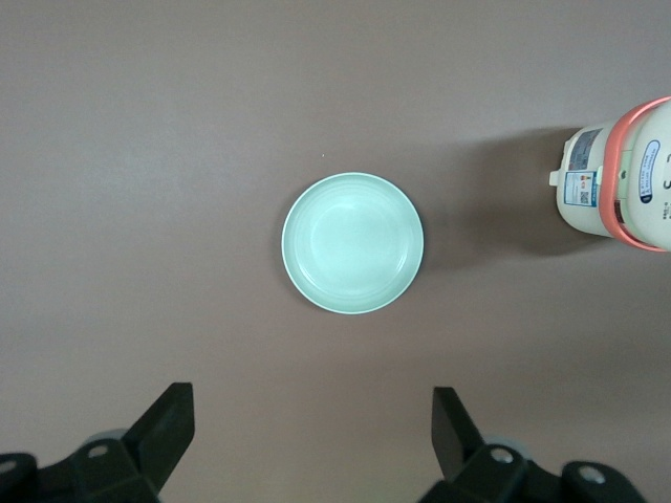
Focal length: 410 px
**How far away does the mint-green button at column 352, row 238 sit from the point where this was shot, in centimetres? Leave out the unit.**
56.1

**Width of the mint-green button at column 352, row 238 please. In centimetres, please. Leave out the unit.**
18.9

